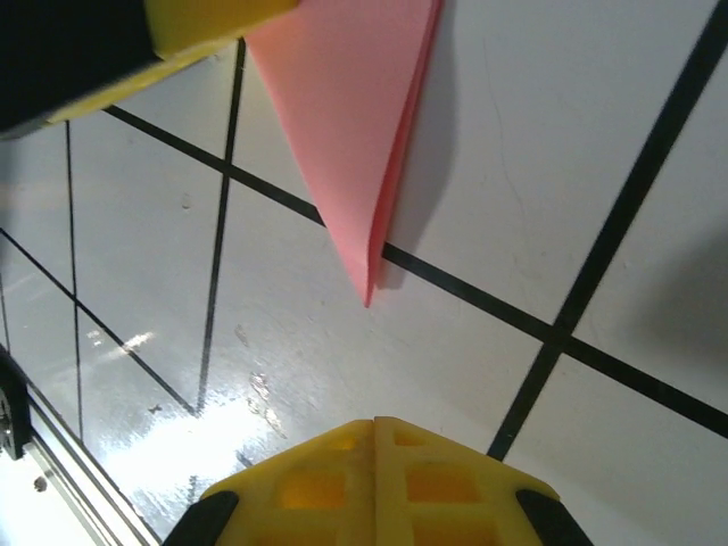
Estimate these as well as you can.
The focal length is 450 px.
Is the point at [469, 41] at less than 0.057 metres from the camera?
No
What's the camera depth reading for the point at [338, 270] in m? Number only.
0.116
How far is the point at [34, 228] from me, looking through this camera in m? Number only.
0.230
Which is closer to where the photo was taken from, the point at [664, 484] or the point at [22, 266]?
point at [664, 484]
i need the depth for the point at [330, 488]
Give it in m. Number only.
0.072
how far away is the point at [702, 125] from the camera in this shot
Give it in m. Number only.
0.067
